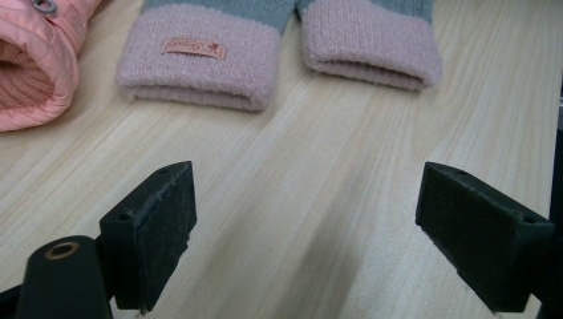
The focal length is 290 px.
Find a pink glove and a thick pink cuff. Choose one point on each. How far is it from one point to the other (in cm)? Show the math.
Pink glove: pixel (41, 36), depth ≈ 11.3 cm
Thick pink cuff: pixel (369, 44), depth ≈ 15.6 cm
Offset in the image plane ≈ 14.4 cm
Depth offset = 15.6 - 11.3 = 4.3 cm
Straight-line distance = sqrt(offset in the image plane^2 + depth offset^2) = sqrt(14.4^2 + 4.3^2) = 15.0 cm
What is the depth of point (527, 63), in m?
0.194
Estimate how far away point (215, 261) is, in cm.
11.7
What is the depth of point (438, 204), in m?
0.085
